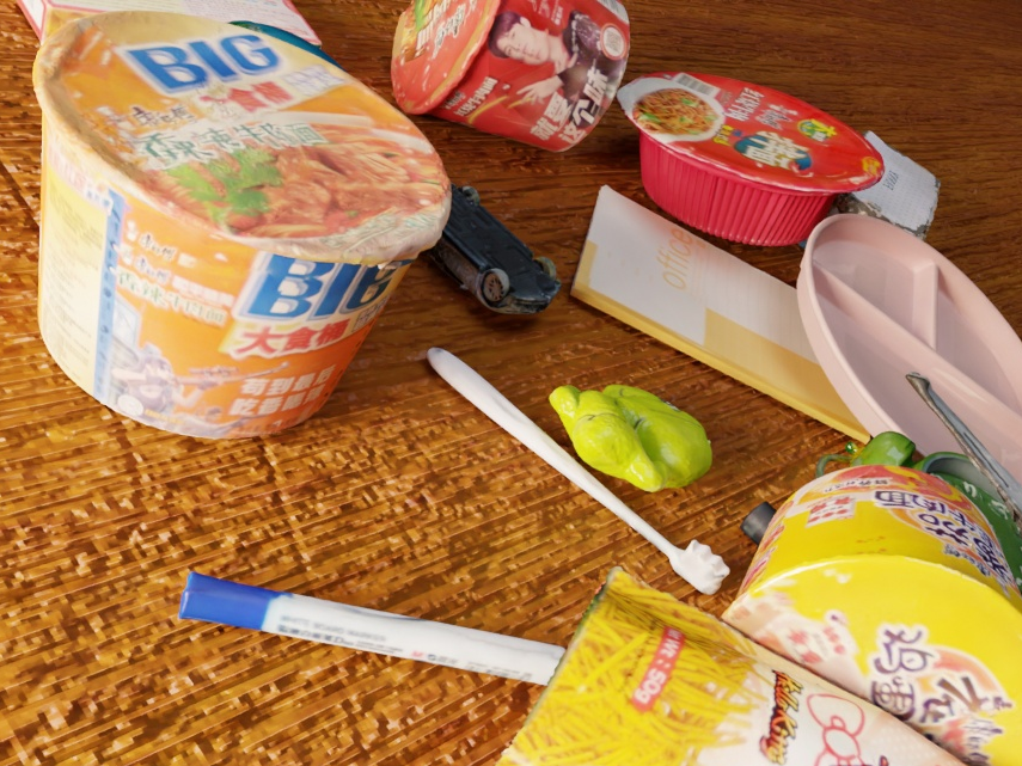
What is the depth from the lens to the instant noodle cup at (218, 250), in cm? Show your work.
Opposite edges: (218, 21), (218, 439)
True size parallel to the image plane: about 16.7 cm
Apparent size = 439 - 21 = 418 px
Focal length: about 1100 px
Depth = focal length * true size / apparent size = 1100 * 16.7 / 418 = 43.9 cm
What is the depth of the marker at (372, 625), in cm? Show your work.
Opposite edges: (182, 593), (557, 664)
True size parallel to the image plane: about 13.9 cm
Apparent size = sqrt((557 - 182)^2 + (664 - 593)^2) = 382 px
Depth = focal length * true size / apparent size = 1100 * 13.9 / 382 = 40.0 cm
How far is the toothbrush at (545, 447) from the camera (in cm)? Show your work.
Opposite edges: (432, 348), (721, 586)
True size parallel to the image plane: about 17.7 cm
Apparent size = sqrt((721 - 432)^2 + (586 - 348)^2) = 374 px
Depth = focal length * true size / apparent size = 1100 * 17.7 / 374 = 52.1 cm
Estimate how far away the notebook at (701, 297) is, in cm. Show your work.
Opposite edges: (572, 280), (869, 435)
True size parallel to the image plane: about 21.7 cm
Apparent size = sqrt((869 - 572)^2 + (435 - 280)^2) = 335 px
Depth = focal length * true size / apparent size = 1100 * 21.7 / 335 = 71.3 cm
